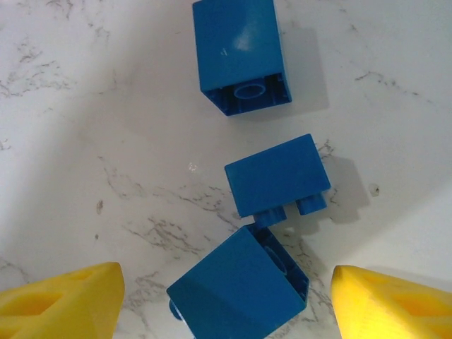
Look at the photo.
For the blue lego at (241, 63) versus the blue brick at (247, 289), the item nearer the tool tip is the blue brick.
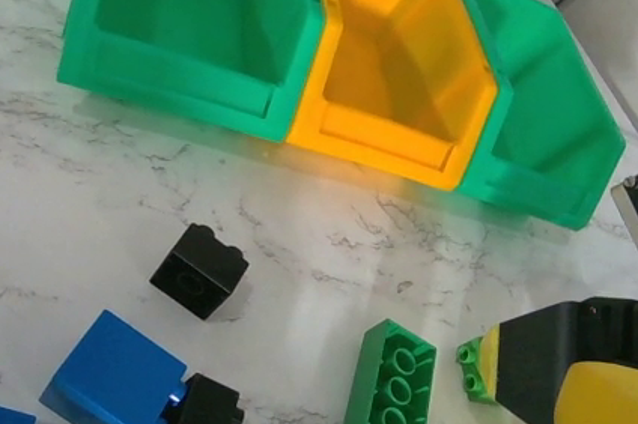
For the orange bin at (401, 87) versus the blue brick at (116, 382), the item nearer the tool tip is the blue brick.
